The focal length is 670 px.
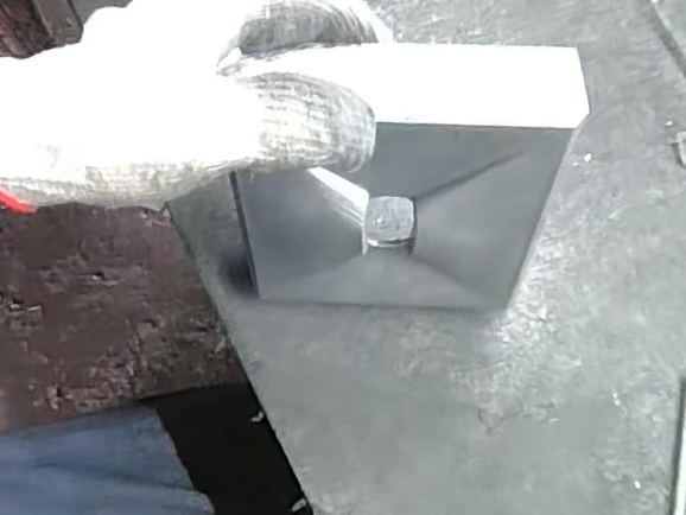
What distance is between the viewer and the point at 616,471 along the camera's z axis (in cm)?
31.8

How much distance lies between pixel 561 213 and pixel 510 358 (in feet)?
0.280

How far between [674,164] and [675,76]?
0.059m

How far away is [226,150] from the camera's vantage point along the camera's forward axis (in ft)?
0.707

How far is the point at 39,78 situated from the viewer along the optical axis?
0.238 meters

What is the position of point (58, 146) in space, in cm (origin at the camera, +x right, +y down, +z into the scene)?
(-9.7, -3.8, 22.7)

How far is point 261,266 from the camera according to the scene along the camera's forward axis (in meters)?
0.314

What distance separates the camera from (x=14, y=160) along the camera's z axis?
23.3 cm

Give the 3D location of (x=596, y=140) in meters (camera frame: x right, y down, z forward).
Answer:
(0.141, -0.065, 0.370)

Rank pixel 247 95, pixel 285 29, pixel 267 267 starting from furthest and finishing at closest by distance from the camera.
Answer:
1. pixel 267 267
2. pixel 285 29
3. pixel 247 95

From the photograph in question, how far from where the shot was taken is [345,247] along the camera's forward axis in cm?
29.2

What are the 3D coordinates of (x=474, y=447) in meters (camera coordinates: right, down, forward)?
(0.064, 0.093, 0.324)

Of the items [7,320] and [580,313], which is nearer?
[580,313]

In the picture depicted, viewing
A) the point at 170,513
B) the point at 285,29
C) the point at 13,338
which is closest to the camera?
the point at 285,29

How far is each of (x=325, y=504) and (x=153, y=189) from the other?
0.575 ft

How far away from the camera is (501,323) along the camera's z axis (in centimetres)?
34.2

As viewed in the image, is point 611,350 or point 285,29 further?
point 611,350

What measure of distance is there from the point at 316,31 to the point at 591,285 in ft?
0.648

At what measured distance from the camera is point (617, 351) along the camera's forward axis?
33.7cm

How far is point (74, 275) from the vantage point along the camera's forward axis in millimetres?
1123

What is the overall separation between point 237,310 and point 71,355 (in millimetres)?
842

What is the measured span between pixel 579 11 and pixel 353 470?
0.972ft

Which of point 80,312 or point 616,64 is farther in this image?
point 80,312
